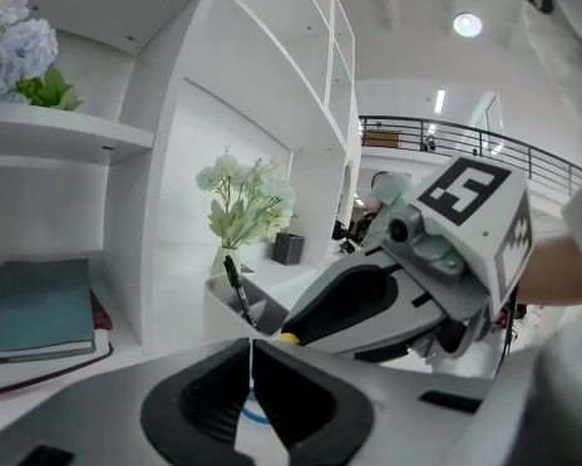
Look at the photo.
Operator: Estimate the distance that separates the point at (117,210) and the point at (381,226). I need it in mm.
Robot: I'd say 1480 mm.
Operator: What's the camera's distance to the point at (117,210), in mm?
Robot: The point at (117,210) sits about 202 mm away.
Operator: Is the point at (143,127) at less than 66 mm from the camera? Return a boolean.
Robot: false
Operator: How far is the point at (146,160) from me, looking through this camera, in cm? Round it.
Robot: 15 cm or so.
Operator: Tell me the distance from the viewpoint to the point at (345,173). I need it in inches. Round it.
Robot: Roughly 73 in from the viewpoint.
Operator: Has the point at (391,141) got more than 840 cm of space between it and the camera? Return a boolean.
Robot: false
